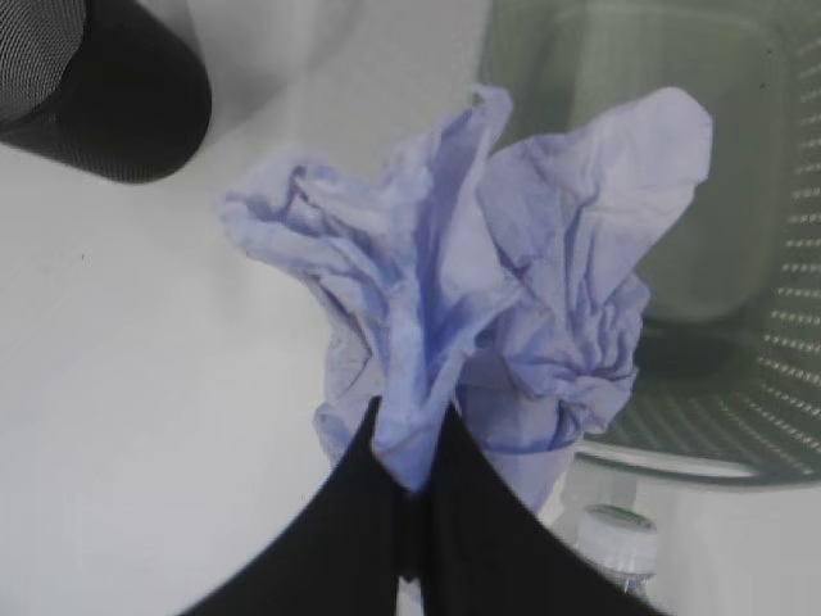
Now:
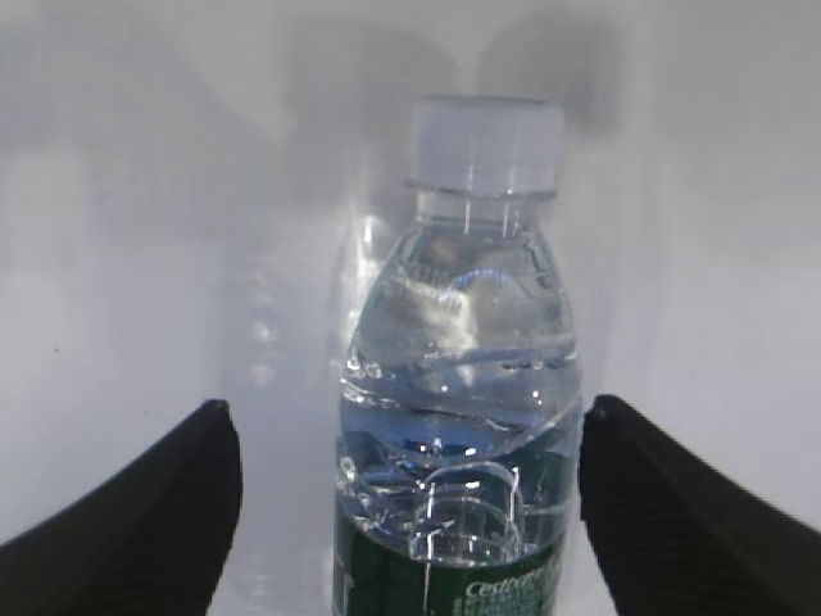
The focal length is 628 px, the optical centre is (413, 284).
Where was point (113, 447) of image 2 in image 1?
out of view
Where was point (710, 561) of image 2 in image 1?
on the gripper
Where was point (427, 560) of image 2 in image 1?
out of view
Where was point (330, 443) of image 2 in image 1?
out of view
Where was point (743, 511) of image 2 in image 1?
on the gripper
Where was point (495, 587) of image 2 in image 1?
out of view
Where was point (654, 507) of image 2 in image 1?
on the gripper
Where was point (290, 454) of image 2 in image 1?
out of view
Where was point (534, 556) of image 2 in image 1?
out of view
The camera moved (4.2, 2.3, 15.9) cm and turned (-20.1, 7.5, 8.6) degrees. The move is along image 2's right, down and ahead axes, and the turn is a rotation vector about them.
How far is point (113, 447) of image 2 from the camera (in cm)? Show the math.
Match in image 1: out of view, so can't triangulate
Estimated depth ≈ 19.1 cm
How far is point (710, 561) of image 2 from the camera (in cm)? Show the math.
Match in image 1: it moves with the camera, so can't triangulate
Estimated depth ≈ 7.3 cm
